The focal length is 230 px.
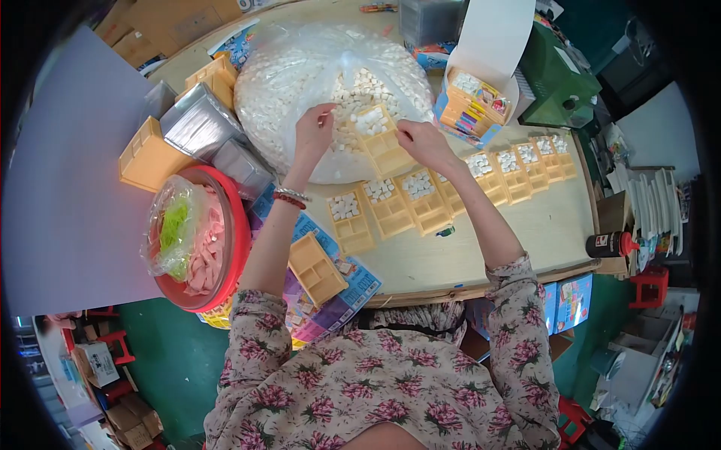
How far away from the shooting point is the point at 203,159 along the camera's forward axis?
46.2 centimetres

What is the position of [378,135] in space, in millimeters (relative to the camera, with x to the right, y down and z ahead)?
(42, -173, 384)

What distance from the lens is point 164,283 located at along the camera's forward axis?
396 mm

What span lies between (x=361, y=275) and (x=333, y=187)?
0.199 meters

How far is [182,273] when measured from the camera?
0.405 meters

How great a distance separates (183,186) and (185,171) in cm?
8.9

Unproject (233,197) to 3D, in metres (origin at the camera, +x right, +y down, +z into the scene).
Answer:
(-0.240, -0.069, 0.406)

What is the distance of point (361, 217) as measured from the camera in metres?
0.490

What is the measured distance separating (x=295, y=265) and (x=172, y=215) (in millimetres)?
315

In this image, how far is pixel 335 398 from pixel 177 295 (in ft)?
1.380

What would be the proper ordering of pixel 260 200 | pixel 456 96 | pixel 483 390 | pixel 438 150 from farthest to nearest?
pixel 260 200, pixel 456 96, pixel 438 150, pixel 483 390

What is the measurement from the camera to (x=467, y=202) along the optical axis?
1.005 ft

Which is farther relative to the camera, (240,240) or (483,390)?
(240,240)

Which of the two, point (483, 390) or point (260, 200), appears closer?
point (483, 390)

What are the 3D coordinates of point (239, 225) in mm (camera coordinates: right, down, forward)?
(-220, -14, 399)

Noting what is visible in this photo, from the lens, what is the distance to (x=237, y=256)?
0.389 metres

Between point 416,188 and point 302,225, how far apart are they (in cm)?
26.1

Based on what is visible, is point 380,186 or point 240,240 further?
point 380,186

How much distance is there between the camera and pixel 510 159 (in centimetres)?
45.7

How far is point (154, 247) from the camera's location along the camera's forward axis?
380 mm

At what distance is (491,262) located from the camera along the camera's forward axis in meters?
0.305

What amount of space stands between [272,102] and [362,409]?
1.803 ft

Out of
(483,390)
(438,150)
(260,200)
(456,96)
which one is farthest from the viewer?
(260,200)
